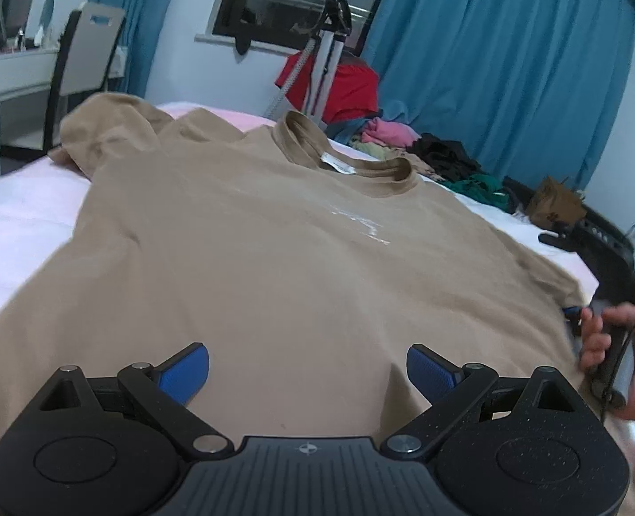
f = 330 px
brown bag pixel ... (558, 203)
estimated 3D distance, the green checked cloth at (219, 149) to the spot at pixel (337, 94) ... not in view
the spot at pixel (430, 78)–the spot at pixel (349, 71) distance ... 20 inches
